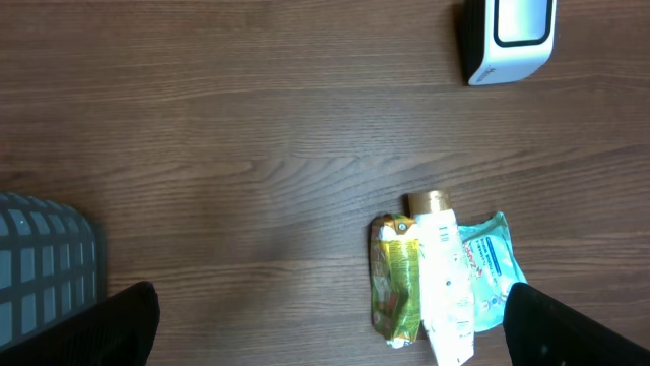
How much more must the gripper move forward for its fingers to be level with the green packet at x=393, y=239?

0.227 metres

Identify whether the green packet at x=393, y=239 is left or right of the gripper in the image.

Right

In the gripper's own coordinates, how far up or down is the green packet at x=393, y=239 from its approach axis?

0.141 metres down

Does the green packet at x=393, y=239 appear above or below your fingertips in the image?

Above

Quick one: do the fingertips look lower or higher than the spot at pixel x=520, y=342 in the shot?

Higher

